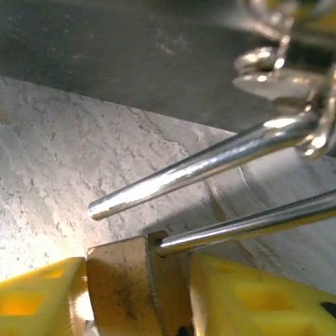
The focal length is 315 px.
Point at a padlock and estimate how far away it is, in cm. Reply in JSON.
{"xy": [126, 285], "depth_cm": 7.7}
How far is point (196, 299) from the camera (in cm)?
8.6
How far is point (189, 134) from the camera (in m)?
0.10
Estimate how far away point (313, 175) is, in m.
0.09
